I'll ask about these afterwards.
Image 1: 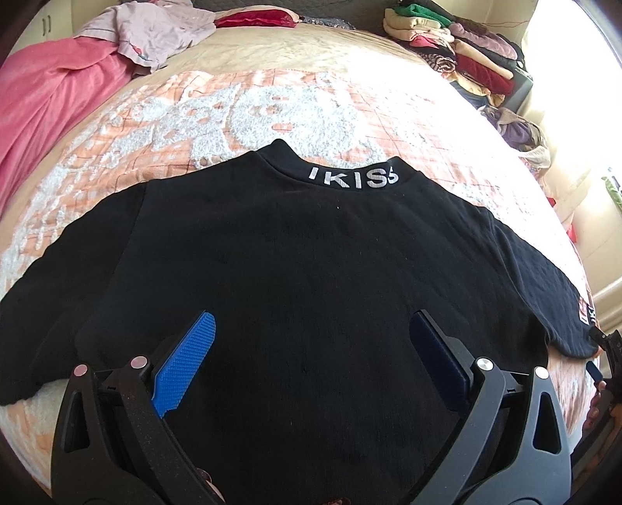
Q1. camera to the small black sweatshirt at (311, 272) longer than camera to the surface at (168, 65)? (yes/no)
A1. no

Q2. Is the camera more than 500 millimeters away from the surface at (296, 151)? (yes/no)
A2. no

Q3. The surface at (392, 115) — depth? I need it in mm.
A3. approximately 341 millimeters

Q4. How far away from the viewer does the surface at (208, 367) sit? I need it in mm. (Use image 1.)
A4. approximately 120 millimeters

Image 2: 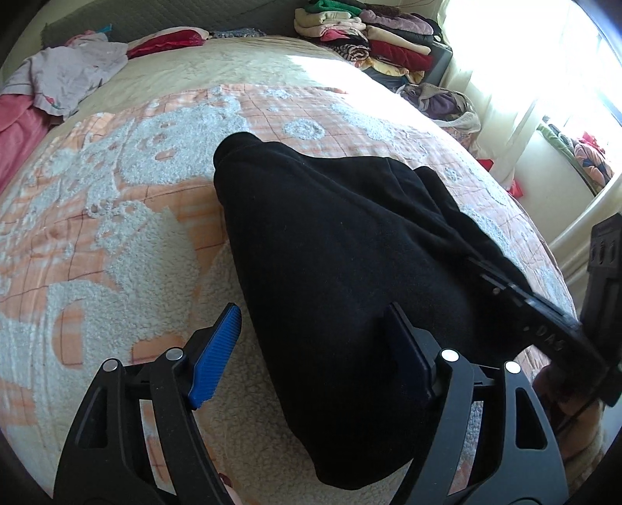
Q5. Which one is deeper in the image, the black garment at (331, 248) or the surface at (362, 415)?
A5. the black garment at (331, 248)

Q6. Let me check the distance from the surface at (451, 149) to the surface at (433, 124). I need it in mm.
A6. approximately 135 millimeters

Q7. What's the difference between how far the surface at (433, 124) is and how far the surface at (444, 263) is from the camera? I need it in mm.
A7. approximately 341 millimeters

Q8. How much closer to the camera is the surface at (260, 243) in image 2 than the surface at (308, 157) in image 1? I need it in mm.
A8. 108 millimeters

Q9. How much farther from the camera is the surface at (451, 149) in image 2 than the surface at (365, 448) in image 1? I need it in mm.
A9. 302 millimeters

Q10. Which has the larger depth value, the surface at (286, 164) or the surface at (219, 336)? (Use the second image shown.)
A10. the surface at (286, 164)

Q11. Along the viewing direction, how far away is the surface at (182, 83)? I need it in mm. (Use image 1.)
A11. approximately 302 millimeters

